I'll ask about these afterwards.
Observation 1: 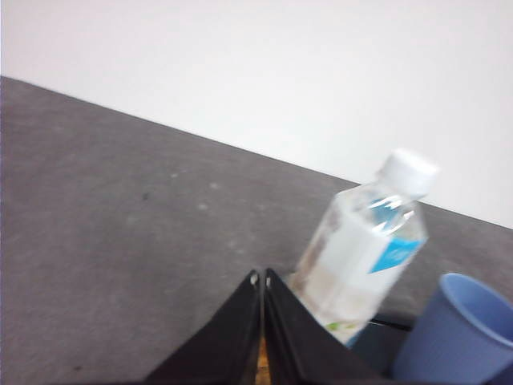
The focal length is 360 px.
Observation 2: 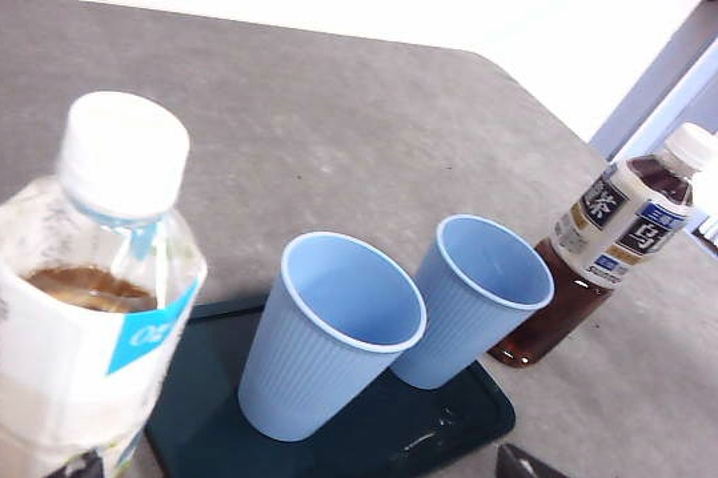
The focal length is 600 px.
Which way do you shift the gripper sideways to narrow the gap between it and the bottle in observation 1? right
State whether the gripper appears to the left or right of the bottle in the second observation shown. left
